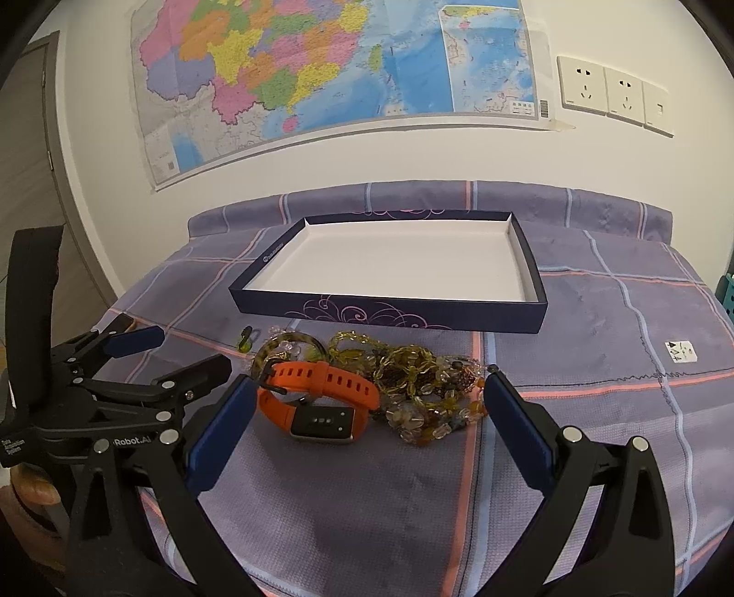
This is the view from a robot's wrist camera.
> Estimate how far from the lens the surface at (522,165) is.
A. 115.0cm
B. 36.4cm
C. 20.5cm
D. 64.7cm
B
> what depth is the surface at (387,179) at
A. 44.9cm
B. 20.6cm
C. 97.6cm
A
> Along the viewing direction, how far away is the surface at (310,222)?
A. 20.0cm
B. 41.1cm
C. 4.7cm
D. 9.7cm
B
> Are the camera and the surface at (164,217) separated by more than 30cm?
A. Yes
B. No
A
